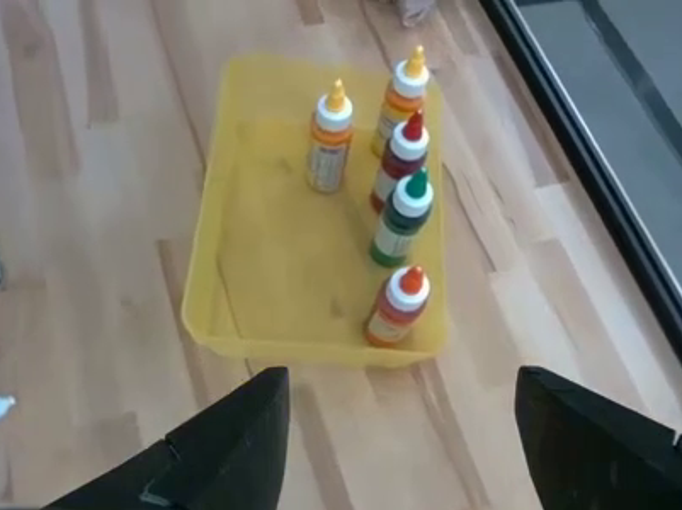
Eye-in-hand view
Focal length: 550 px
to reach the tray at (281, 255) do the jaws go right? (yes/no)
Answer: no
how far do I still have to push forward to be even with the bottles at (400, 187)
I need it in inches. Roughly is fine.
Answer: ~12 in
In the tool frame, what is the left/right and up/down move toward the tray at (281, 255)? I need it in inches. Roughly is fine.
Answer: left 3 in, down 3 in
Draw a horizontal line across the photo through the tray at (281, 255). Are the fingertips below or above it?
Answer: below
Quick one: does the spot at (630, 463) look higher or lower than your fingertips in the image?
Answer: lower
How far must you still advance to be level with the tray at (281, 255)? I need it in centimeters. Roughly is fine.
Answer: ~36 cm
